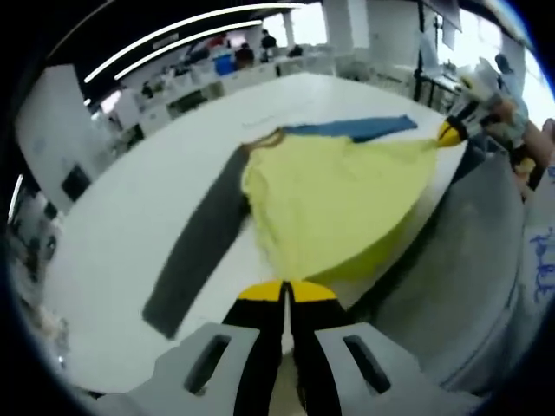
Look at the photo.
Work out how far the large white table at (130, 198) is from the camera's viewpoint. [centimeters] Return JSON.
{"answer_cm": 44.9}
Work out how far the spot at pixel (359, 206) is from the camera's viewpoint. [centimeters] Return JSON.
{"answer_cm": 24.6}
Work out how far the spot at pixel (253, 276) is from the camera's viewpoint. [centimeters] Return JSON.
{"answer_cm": 25.5}
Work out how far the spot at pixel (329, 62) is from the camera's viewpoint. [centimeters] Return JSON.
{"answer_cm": 206.7}
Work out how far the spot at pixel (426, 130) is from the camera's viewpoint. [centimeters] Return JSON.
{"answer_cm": 45.0}
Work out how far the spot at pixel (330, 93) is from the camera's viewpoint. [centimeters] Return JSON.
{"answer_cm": 72.9}
